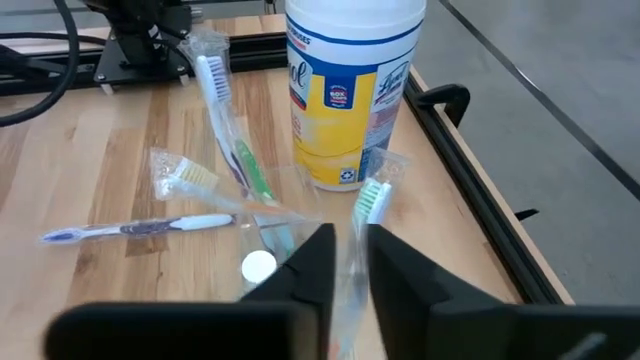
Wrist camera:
<question>I need the actual distance from the white cap at (261, 264) to the wrapped green-headed toothbrush at (375, 201), not the on-screen one.
(1) 135mm
(2) 88mm</question>
<answer>2</answer>
<question>Checking: how far is the white cap at (261, 264) from my camera right now?
(1) 211mm
(2) 447mm
(3) 945mm
(4) 100mm</question>
<answer>1</answer>
<question>Now determine: the wrapped green-headed toothbrush at (375, 201) or the point at (504, 100), which is farther from the camera?
(1) the point at (504, 100)
(2) the wrapped green-headed toothbrush at (375, 201)</question>
<answer>1</answer>
<question>Is the point at (534, 171) or is the point at (225, 53) the farther one from the camera?
(1) the point at (534, 171)
(2) the point at (225, 53)</question>
<answer>1</answer>
